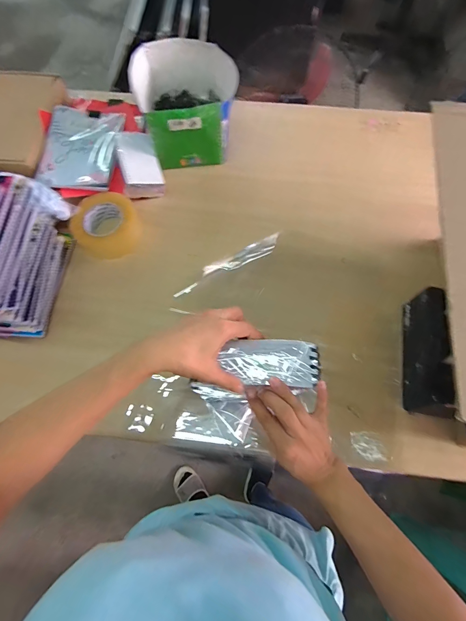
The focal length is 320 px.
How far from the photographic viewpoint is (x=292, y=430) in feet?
1.221

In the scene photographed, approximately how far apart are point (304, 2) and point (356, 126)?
4.902ft

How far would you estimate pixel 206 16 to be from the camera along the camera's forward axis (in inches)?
75.84

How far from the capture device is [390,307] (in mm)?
618

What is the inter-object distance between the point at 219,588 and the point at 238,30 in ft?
8.186

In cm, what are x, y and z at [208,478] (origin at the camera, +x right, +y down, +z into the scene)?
(-11.1, 77.2, 147.8)

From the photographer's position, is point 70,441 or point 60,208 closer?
point 70,441

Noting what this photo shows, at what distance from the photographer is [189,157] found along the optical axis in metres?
0.748

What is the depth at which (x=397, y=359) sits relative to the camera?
601mm

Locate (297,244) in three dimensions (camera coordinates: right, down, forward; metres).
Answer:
(0.137, -0.141, 0.684)

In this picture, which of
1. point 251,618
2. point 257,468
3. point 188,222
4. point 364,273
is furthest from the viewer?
point 257,468

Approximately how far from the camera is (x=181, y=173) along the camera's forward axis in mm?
766

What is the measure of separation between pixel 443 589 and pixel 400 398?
307 millimetres

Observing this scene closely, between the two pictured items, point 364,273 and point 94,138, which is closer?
point 364,273

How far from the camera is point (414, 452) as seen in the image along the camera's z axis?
1.869 ft

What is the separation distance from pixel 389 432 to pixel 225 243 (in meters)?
0.491

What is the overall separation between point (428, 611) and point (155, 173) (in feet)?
2.609

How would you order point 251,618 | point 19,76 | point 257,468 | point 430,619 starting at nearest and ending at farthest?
point 251,618 < point 430,619 < point 19,76 < point 257,468

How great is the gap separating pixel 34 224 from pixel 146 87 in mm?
439

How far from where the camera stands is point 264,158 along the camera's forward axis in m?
0.843

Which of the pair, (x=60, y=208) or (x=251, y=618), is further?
(x=60, y=208)

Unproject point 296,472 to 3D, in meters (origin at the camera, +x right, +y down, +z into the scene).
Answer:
(0.078, 0.197, 0.392)

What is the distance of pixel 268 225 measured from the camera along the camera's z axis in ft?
2.467
